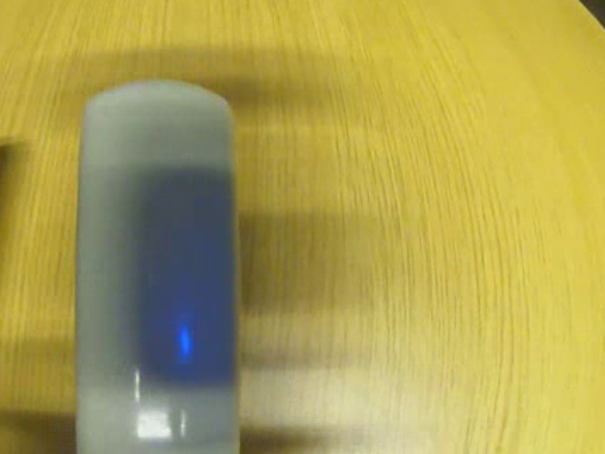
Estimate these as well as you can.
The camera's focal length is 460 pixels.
- Guess how far the small broom at pixel 156,322 is from the lens. Report lengths in cm. Just the number.
= 8.5
- What depth would a depth sensor at the camera report for the point at 212,416? Report lengths in cm. Just the number.
= 8.5
- What depth would a depth sensor at the camera report for the point at 145,208? Report lengths in cm. Just the number.
= 9.1
